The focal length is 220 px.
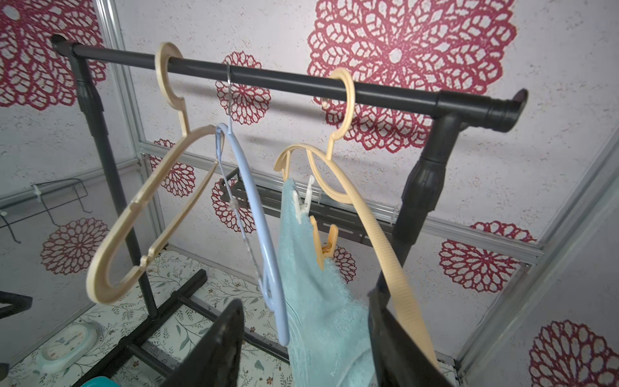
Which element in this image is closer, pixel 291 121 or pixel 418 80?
pixel 418 80

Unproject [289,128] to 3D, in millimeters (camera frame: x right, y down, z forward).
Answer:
(-49, -154, 581)

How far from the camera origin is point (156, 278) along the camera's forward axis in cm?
81.2

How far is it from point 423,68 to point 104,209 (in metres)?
1.009

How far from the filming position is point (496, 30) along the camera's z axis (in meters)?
0.378

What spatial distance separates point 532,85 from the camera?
15.41 inches

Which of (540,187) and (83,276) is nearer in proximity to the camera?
(540,187)

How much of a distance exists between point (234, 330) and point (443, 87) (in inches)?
20.71

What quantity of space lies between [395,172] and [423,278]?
0.319 meters

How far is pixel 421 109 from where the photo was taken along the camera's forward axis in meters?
0.193

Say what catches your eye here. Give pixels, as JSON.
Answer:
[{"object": "orange clothespin", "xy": [333, 236]}, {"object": "blue towel", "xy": [314, 301]}, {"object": "blue hanger", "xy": [254, 218]}]

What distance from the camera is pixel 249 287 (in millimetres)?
814

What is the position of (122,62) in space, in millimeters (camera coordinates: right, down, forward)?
(-277, -177, 323)

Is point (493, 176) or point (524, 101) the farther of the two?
point (493, 176)

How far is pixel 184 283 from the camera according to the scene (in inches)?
31.51

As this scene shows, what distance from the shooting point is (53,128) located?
1.890 feet

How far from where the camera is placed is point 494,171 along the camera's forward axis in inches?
18.30

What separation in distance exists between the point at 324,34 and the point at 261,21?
0.512 ft
